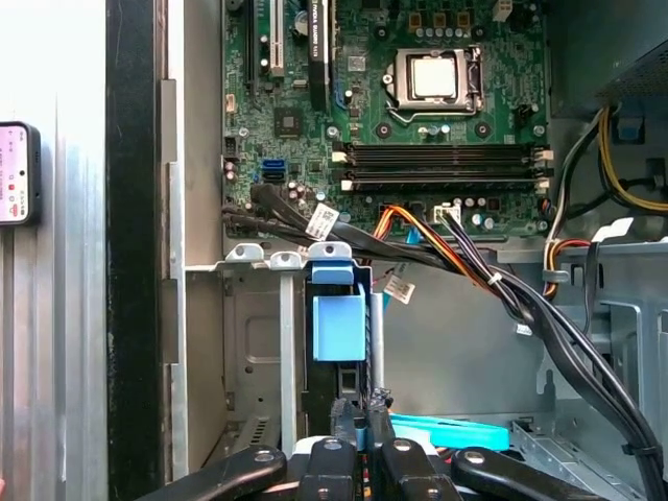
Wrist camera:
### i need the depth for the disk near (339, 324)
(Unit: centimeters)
16.6cm

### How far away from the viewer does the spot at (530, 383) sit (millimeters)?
326mm

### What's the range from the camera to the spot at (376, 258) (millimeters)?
253mm

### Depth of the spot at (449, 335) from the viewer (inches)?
12.8in

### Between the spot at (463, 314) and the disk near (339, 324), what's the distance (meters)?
0.191m

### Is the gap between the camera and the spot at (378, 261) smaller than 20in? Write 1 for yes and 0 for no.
1

